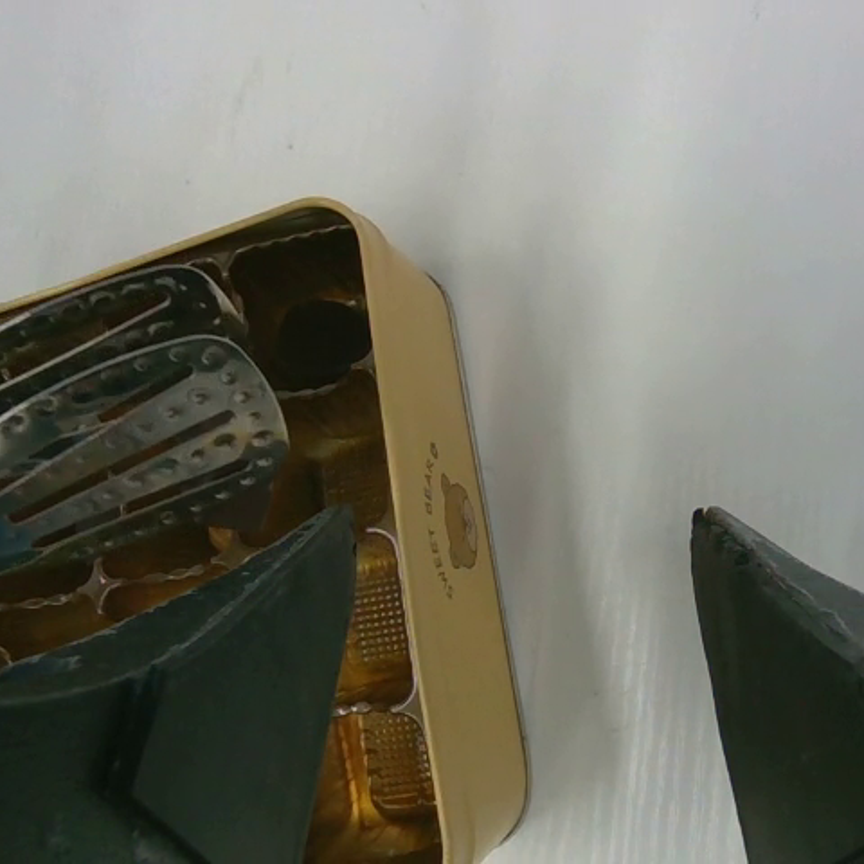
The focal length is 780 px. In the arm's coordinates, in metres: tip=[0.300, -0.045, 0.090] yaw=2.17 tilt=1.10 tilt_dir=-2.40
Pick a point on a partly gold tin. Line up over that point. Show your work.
Partly gold tin: pixel (423, 670)
Where the gripper would land: (598, 543)
Gap right in the image ≈ -0.029 m
Gap up in the image ≈ -0.031 m
Image right, in the arm's axes = (cos(yaw), sin(yaw)) = (cos(2.17), sin(2.17)) = (-0.564, 0.826)
Image up, in the arm's axes = (-sin(yaw), cos(yaw)) = (-0.826, -0.564)
Move = gap right × image right + gap up × image up = -0.029 × (-0.564, 0.826) + (-0.031) × (-0.826, -0.564) = (0.042, -0.006) m
Target = tip + move = (0.300, -0.045) + (0.042, -0.006) = (0.342, -0.051) m
Distance to move = √(0.042² + (-0.006)²) = 0.042 m
Lined up before the move (within 0.02 m)? 0.042 ≥ 0.02, so no
